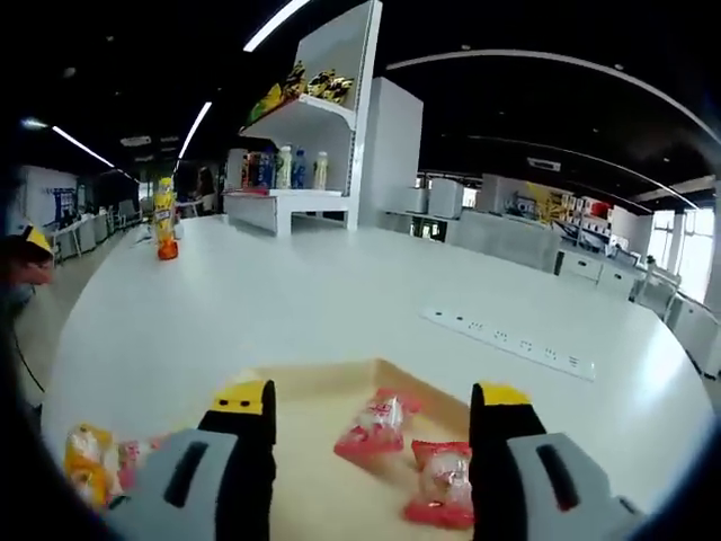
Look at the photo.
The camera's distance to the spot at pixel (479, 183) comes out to 574 centimeters.
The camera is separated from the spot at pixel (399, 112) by 260 centimeters.
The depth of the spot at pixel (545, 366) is 23 centimeters.
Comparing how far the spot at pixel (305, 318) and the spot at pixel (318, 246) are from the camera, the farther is the spot at pixel (318, 246).
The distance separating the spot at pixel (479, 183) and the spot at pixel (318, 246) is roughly 638 centimeters.
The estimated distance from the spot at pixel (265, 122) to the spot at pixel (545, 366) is 128 centimeters.
